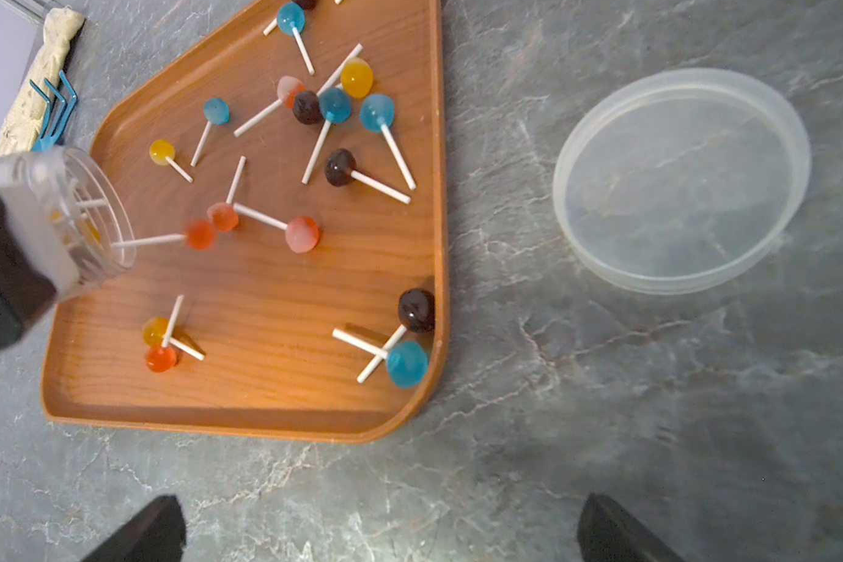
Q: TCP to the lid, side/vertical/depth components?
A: 8.4 centimeters to the right, 6.5 centimeters up and 5.5 centimeters forward in the hand's frame.
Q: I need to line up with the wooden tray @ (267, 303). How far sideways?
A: Approximately 5.3 centimeters to the left.
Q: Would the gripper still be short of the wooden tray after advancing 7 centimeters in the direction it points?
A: yes
